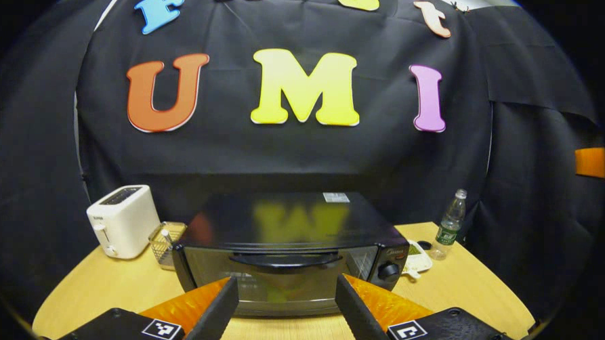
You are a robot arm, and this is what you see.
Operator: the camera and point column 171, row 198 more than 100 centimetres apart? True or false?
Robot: false
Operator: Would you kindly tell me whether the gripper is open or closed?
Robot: Open
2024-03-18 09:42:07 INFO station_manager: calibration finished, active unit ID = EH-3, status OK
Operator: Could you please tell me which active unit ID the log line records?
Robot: EH-3
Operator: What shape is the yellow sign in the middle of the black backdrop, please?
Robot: The letter M
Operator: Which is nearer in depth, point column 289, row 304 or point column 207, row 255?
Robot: point column 207, row 255
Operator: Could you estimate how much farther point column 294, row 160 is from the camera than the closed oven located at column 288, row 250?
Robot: 37.4 centimetres
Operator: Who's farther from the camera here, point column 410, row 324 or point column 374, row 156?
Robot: point column 374, row 156
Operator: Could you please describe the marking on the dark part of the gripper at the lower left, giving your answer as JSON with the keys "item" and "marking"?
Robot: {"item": "gripper", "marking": "black and white square marker"}
